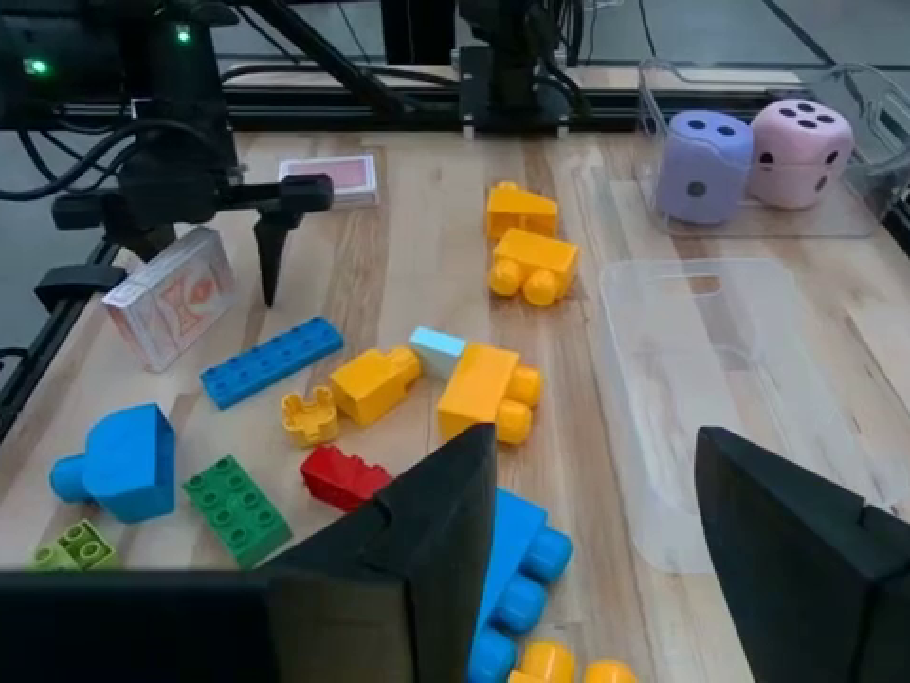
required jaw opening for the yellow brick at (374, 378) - 1.6 inches
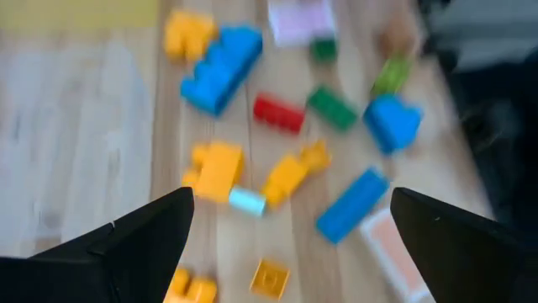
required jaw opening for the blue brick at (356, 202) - 1.3 inches
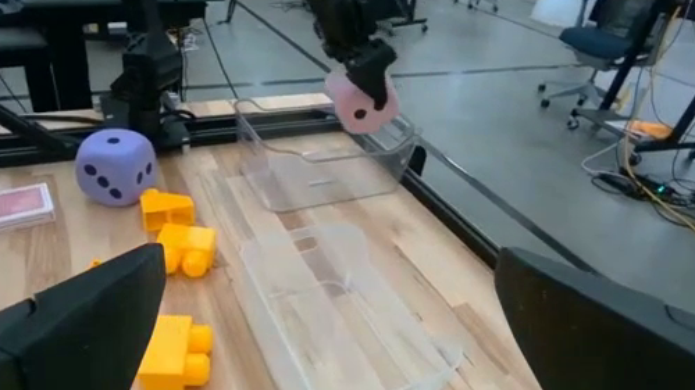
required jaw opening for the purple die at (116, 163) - 3.9 inches
